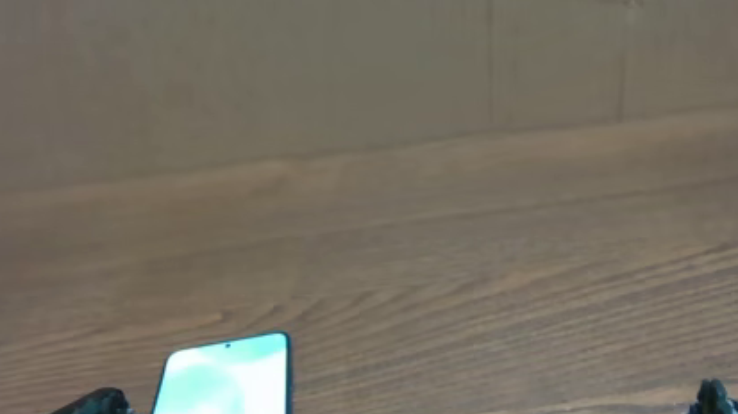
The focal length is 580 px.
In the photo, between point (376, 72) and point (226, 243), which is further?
point (376, 72)

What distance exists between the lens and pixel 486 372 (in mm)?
329

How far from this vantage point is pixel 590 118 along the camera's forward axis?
0.633 metres

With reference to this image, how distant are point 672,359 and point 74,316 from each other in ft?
1.307

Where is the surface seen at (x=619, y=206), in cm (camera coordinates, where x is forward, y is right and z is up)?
(46.9, 20.9, 0.1)

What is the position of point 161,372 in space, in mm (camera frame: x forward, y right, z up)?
(365, -126, -101)

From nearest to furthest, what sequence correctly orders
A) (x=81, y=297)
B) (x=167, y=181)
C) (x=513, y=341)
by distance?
(x=513, y=341), (x=81, y=297), (x=167, y=181)

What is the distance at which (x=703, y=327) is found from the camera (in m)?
0.335

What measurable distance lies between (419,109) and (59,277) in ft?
1.199

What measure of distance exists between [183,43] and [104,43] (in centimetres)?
7.2

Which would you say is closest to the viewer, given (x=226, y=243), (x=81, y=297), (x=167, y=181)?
(x=81, y=297)

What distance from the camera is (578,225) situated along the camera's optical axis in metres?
0.450

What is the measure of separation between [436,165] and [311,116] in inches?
5.59

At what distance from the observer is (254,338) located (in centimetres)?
36.9

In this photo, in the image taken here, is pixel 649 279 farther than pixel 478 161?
No

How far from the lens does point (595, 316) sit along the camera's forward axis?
0.356 metres

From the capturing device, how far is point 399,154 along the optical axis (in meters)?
0.611

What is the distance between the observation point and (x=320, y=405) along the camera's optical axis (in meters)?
0.324

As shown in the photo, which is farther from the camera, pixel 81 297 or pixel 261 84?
pixel 261 84

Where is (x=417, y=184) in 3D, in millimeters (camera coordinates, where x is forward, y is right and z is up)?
(544, 46, 21)

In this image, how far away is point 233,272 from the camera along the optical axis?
1.486 feet

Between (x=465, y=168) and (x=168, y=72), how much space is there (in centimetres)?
30.6

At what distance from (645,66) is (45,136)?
2.071 feet
